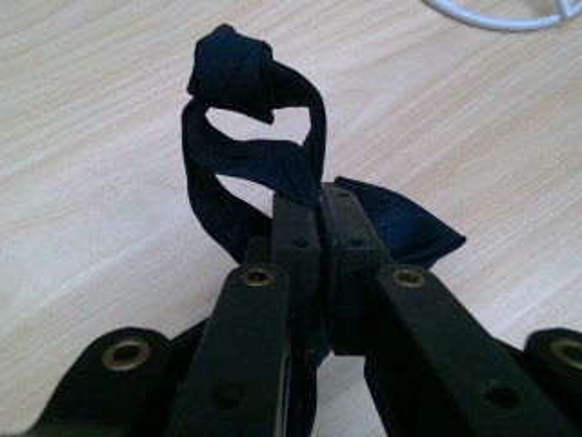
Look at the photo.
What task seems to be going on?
The gripper seems to be picking up or handling a dark navy necktie-like strip of fabric.
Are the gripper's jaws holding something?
Yes, they appear to be pinching a strip of fabric.
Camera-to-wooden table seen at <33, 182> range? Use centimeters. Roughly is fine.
19
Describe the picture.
A black gripper holds a knotted, looped strip of dark navy fabric over a light wood-grain surface, with part of a pale wire object at the top right.
